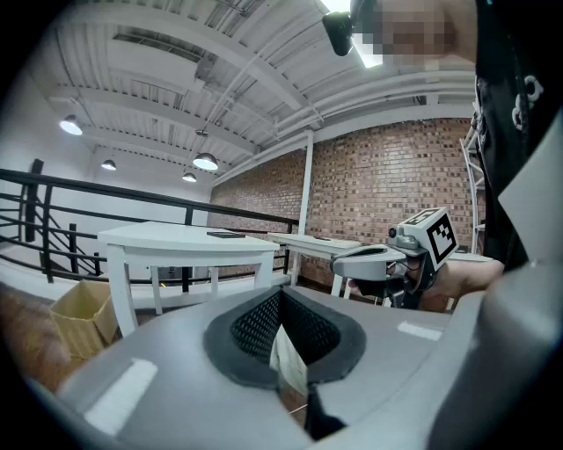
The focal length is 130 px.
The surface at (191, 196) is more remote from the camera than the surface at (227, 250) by 489 cm.
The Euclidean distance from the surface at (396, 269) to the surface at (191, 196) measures 681 cm.
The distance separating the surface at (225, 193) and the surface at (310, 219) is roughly 386 cm.
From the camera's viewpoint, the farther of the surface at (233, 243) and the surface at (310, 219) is the surface at (310, 219).
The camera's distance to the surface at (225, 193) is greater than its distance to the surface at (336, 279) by 388 cm.
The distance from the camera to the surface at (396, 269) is 13 cm.
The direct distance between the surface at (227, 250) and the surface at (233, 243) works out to 3 cm.
